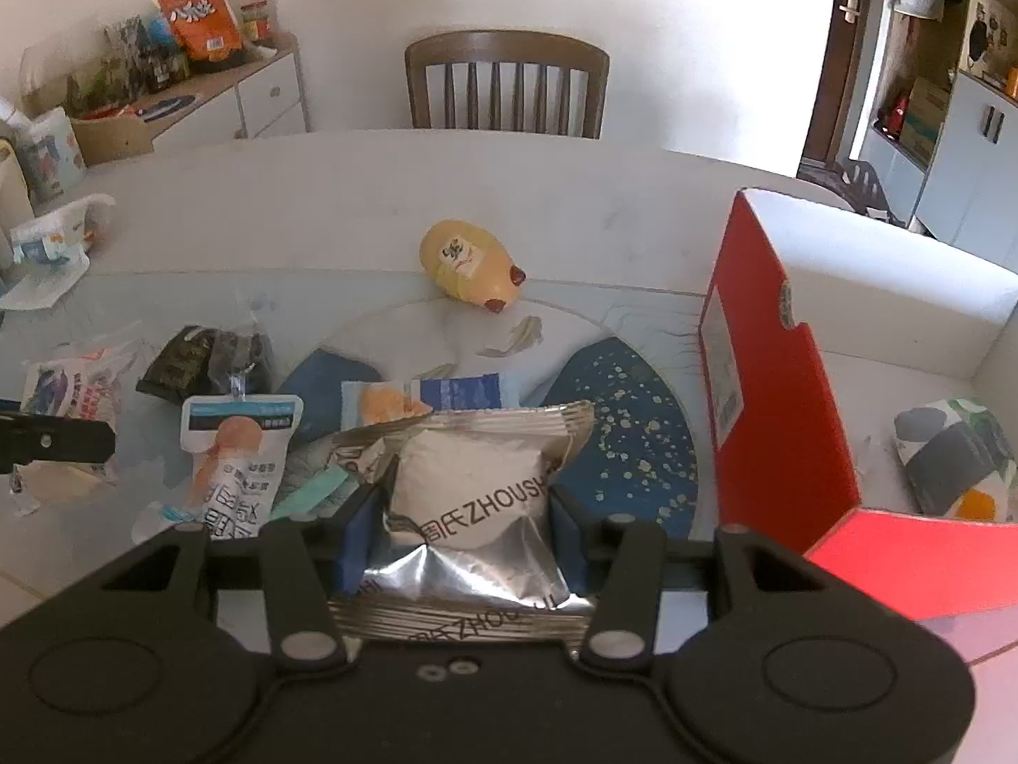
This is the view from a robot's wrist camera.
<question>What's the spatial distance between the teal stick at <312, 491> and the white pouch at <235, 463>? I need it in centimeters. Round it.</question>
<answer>Close to 4 cm.</answer>
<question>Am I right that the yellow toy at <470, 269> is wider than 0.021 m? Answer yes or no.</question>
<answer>Yes.</answer>
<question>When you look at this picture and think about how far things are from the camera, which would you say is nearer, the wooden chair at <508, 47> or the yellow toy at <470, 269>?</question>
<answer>The yellow toy.</answer>
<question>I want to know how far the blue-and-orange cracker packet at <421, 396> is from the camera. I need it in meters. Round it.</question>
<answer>Maybe 0.28 m.</answer>
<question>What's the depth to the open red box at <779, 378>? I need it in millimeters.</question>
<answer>The depth is 193 mm.</answer>
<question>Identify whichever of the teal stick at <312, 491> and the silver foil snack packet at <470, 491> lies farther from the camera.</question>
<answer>Looks like the teal stick.</answer>
